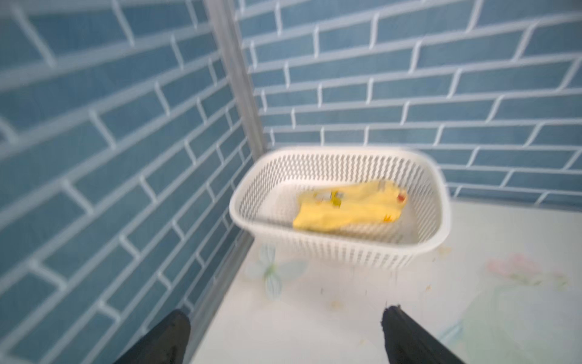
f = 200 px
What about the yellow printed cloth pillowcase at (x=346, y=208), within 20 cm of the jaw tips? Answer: no
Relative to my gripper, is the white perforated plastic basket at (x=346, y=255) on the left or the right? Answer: Right for the white perforated plastic basket at (x=346, y=255).
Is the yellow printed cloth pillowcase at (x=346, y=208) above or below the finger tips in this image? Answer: In the image, the yellow printed cloth pillowcase at (x=346, y=208) is above the finger tips.
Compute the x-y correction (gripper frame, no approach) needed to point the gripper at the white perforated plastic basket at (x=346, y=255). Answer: It's 0.099 m to the right and 0.145 m down.
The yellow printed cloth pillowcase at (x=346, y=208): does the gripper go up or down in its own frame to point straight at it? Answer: To aim directly at the yellow printed cloth pillowcase at (x=346, y=208), the end effector must shift, in its own frame, down.
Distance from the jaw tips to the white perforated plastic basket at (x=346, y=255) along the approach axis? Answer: About 0.188 m, forward only.
